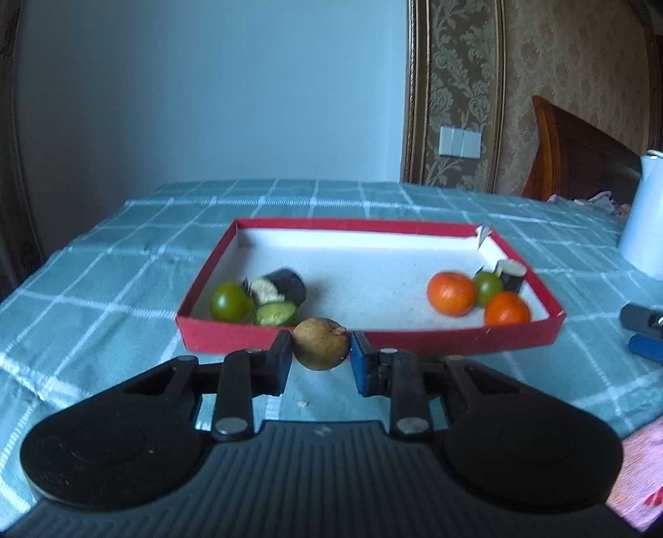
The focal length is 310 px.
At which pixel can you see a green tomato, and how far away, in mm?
(231, 302), 219 mm

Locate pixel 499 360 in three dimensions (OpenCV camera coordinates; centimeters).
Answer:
(13.8, 7.6, 20.4)

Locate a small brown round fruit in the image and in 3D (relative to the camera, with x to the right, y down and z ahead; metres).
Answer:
(320, 343), at (-0.001, 0.036, 0.134)

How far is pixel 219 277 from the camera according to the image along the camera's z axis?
0.28 metres

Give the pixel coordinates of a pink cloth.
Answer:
(638, 476)

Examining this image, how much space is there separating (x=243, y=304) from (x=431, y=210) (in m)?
0.40

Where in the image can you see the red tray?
(373, 335)

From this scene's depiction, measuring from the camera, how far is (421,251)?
0.35 meters

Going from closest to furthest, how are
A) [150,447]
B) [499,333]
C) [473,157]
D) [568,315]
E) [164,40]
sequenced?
[150,447]
[499,333]
[568,315]
[164,40]
[473,157]

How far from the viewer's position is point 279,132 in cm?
79.6

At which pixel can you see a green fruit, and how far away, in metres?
(488, 286), 0.248 metres

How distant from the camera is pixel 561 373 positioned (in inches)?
7.12

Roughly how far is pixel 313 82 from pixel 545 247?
0.70m

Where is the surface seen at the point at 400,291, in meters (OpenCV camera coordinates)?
(0.075, 0.027, 0.287)

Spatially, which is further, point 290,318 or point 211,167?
point 211,167

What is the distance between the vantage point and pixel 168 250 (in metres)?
0.35

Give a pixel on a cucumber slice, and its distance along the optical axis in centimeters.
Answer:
(277, 312), 20.6 centimeters

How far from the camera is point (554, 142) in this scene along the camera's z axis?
2.876 ft

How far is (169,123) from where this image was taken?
0.71 metres

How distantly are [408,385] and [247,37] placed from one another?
2.910 feet

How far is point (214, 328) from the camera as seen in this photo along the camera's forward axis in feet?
0.63

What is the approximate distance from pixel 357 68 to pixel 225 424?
0.92 metres

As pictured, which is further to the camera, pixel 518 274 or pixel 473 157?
pixel 473 157
